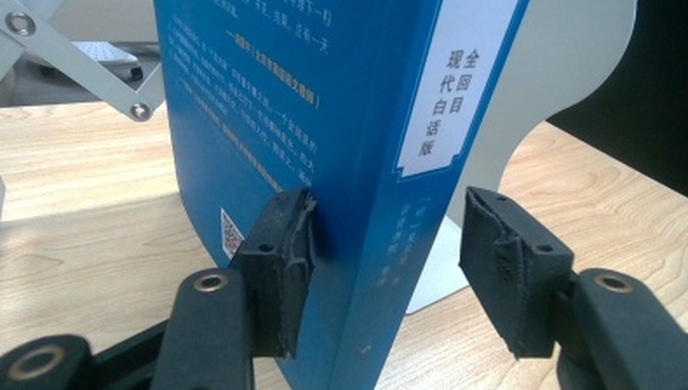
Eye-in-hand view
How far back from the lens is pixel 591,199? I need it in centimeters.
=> Pixel 591,199 sits about 32.9 centimeters away.
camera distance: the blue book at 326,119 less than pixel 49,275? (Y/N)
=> Y
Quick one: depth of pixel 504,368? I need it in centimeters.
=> The camera is 18.2 centimeters from pixel 504,368.
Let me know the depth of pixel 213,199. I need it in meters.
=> 0.179 meters from the camera.
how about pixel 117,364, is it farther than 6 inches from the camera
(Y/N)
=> N
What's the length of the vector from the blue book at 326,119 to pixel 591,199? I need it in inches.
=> Roughly 13.3 inches in a straight line.
